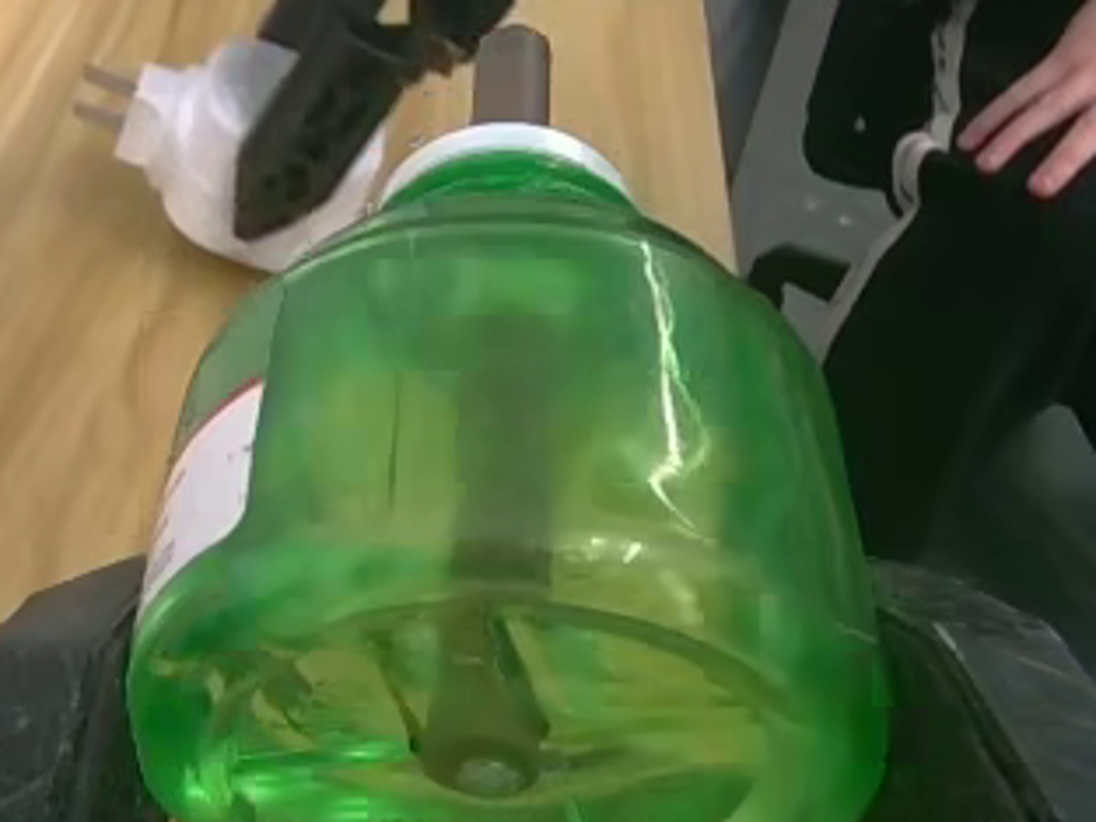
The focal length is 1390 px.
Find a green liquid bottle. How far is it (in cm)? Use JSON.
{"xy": [509, 554], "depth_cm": 6.7}
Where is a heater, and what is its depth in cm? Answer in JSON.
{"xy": [211, 131], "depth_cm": 35.6}
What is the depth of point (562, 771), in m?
0.078
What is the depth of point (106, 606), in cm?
8.2
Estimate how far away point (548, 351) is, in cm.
7.6
